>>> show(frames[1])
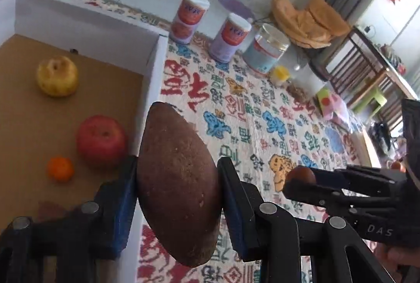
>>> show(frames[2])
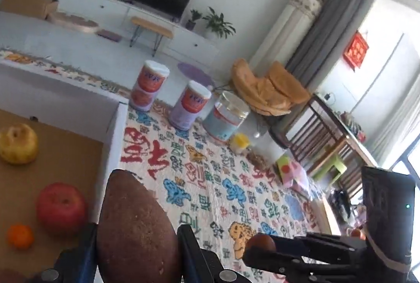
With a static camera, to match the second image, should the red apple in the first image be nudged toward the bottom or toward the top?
Toward the bottom.

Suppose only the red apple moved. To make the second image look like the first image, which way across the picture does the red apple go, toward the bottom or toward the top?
Toward the top.

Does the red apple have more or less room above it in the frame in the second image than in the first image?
More.

